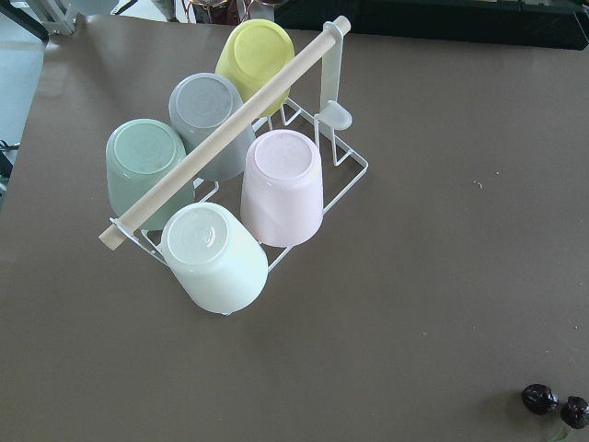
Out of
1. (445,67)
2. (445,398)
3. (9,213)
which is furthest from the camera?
(445,67)

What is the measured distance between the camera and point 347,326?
0.441 m

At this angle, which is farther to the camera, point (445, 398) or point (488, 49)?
point (488, 49)

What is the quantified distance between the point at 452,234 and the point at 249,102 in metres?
0.274

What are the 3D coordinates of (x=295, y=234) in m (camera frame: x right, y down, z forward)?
(0.001, 0.009, 0.361)

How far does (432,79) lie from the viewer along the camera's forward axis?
524mm

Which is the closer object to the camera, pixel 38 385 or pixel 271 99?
pixel 271 99

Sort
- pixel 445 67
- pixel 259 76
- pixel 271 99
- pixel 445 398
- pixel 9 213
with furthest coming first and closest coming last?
1. pixel 445 67
2. pixel 9 213
3. pixel 445 398
4. pixel 259 76
5. pixel 271 99

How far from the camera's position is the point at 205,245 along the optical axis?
29.9 centimetres

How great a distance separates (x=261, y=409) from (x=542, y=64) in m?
0.519

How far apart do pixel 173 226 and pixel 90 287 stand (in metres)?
0.210

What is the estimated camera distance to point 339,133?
0.504 meters

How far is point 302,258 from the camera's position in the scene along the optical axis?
0.462 metres

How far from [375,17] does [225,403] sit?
46.9 centimetres

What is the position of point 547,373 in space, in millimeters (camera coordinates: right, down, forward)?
(252, 150, 426)

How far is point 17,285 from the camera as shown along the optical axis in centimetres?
45.6

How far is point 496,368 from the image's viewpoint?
1.404 ft

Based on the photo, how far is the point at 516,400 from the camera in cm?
41.9

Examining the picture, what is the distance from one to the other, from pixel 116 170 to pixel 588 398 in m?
0.482

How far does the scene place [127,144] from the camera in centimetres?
32.0

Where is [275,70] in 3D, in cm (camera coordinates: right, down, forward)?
(-1.6, -12.5, 35.0)

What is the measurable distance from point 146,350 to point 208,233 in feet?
0.664

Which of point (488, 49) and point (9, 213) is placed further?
point (488, 49)
